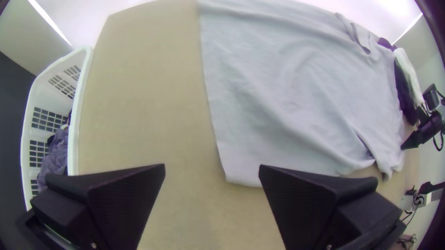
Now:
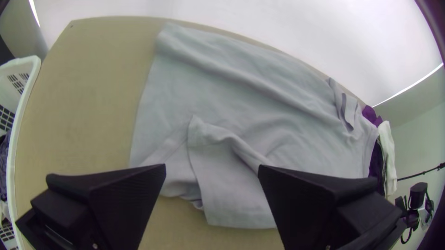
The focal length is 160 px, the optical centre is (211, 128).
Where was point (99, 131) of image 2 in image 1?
[174, 65]
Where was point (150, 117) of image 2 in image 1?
[212, 48]
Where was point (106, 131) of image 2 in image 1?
[180, 63]
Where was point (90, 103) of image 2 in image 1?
[159, 51]
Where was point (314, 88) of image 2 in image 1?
[326, 21]
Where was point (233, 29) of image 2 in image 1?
out of view
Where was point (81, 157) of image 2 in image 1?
[160, 87]
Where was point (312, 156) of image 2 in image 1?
[340, 66]
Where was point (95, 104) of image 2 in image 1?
[164, 50]
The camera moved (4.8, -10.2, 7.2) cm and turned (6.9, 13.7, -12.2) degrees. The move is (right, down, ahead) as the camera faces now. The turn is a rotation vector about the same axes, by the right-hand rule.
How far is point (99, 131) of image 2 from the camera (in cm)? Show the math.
Match in image 1: (174, 65)
Lens distortion: too large to triangulate
Estimated depth ≈ 18.0 cm
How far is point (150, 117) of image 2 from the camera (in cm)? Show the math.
Match in image 1: (212, 48)
Lens distortion: too large to triangulate
Estimated depth ≈ 20.6 cm
